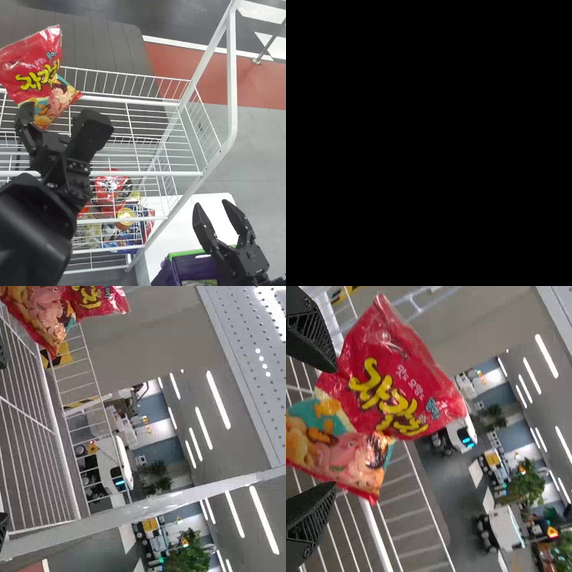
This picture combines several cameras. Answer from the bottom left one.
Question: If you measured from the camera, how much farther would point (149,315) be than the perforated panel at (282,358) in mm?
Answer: 1173 mm.

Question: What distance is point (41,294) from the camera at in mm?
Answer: 497 mm.

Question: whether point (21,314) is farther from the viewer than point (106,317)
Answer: Nope.

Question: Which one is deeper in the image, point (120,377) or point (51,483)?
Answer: Point (120,377).

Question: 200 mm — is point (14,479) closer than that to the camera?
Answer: Nope.

